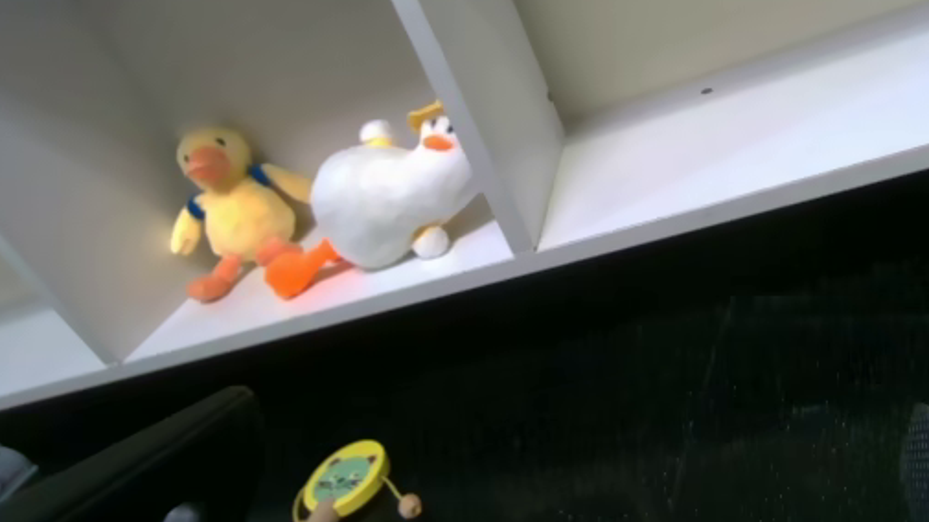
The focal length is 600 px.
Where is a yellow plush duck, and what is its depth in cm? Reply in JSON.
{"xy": [232, 214], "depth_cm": 44.9}
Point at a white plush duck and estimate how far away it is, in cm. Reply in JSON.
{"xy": [387, 199], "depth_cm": 34.9}
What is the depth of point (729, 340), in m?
0.34
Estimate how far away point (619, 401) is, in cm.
33.2
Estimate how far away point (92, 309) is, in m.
0.41
